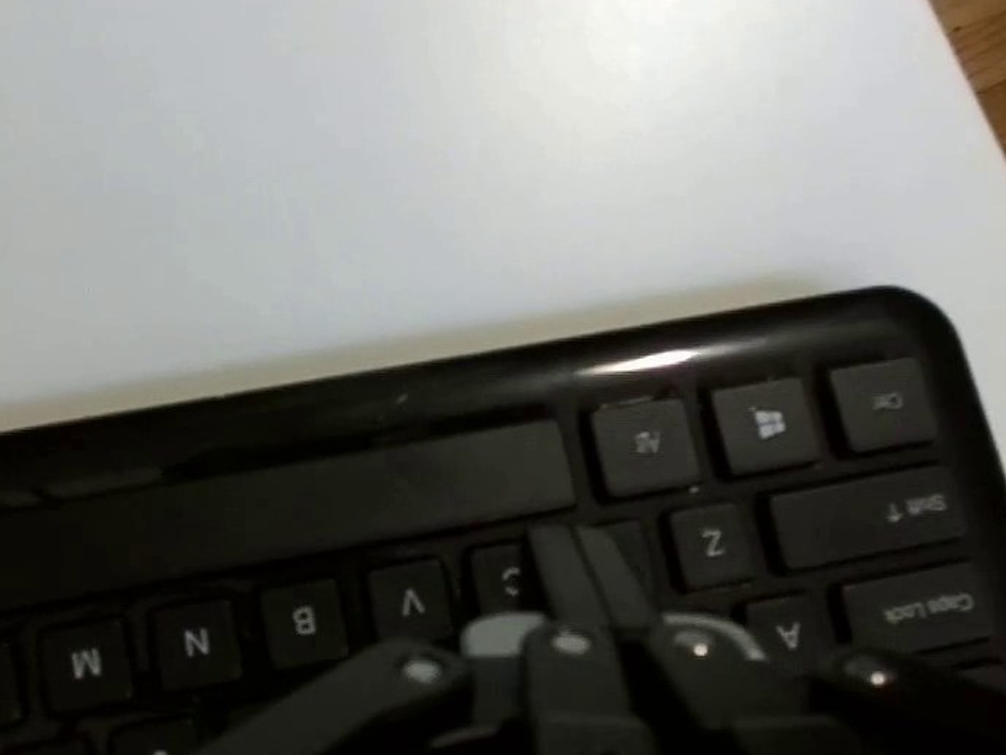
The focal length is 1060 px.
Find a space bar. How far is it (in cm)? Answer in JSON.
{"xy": [262, 517], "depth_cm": 18.9}
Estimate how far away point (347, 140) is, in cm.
21.6
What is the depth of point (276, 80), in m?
0.217
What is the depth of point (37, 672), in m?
0.183
